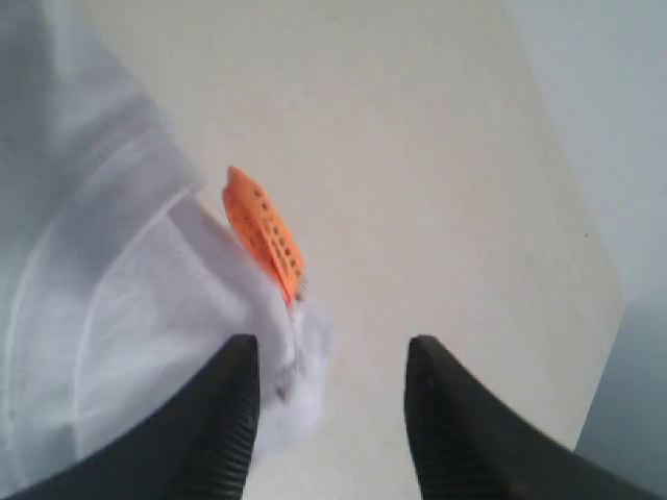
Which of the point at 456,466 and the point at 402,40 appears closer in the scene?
the point at 456,466

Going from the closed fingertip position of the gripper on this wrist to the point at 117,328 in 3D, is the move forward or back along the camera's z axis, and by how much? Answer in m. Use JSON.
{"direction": "forward", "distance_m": 0.067}

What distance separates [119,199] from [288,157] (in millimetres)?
84

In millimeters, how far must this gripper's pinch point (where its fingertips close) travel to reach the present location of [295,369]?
127

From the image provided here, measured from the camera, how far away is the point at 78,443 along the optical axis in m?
0.18

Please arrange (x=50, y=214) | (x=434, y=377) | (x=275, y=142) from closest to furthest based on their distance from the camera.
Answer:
(x=434, y=377)
(x=50, y=214)
(x=275, y=142)

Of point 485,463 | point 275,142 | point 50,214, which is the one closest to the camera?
point 485,463

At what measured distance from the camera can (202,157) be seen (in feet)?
0.71

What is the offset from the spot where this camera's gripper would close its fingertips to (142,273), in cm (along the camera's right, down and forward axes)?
(-7.0, -1.6, 7.3)

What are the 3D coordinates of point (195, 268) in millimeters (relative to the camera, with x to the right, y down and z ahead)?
(-55, 15, 208)

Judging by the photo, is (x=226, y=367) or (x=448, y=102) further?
(x=448, y=102)

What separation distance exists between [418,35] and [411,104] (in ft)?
0.14

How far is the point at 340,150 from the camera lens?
0.27 metres

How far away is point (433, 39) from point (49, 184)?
0.24 metres

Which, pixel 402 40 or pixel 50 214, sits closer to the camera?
pixel 50 214

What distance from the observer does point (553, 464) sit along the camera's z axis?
0.07 m

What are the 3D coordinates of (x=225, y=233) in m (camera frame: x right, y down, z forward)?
(-0.045, 0.001, 0.217)

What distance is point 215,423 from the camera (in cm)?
8.1

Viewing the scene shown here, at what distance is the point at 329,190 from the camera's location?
263 mm

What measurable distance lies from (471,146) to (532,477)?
0.30 metres

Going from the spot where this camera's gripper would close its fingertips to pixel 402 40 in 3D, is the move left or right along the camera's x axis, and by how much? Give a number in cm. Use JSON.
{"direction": "right", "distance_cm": 4.2}

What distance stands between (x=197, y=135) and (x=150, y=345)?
87 millimetres

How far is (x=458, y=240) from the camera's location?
330 mm

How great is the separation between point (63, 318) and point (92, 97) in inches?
3.15

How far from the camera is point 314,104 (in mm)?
258

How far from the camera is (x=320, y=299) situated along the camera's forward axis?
25.7 centimetres

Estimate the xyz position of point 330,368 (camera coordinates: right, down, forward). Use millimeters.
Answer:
(0, 69, 260)
